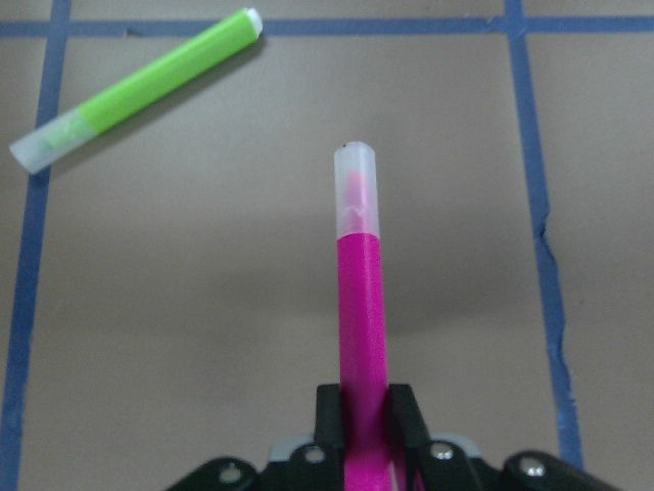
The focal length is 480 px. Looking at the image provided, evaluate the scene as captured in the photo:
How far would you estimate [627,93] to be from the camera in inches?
9.48

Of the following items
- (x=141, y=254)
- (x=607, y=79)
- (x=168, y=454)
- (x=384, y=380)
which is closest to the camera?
(x=384, y=380)

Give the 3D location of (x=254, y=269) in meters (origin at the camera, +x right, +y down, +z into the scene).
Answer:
(-0.034, 0.011, 0.216)

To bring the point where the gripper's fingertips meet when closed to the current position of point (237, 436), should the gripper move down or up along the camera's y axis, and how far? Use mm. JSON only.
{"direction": "down", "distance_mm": 22}

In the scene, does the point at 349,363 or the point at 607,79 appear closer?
the point at 349,363

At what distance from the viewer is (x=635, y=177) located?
0.229 meters

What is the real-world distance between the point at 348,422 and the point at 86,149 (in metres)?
0.182

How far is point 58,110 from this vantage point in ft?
0.771

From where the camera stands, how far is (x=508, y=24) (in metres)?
0.250

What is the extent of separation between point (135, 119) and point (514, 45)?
0.197m

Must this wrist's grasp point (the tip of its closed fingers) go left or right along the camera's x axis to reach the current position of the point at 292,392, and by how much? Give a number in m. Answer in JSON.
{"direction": "left", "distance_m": 0.027}

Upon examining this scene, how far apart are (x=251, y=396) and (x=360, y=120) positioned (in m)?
0.139

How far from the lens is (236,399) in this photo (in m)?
0.203

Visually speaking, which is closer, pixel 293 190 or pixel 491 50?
pixel 293 190

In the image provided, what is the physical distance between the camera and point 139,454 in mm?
198

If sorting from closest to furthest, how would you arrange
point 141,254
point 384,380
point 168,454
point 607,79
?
point 384,380, point 168,454, point 141,254, point 607,79

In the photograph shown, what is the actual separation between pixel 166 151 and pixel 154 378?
0.106m

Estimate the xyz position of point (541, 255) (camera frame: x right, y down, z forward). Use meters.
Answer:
(0.098, 0.004, 0.220)

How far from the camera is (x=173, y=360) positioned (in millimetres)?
207

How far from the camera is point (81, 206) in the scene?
223 mm

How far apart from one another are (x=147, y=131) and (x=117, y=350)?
0.105m

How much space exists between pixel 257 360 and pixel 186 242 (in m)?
0.063

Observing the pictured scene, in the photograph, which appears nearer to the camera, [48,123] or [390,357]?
[390,357]

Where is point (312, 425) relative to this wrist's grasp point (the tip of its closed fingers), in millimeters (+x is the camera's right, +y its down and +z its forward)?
(-19, 18, 41)

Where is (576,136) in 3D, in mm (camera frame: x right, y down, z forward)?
(122, -54, 235)

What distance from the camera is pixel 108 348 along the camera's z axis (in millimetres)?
208

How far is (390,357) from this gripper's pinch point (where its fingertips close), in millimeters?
51
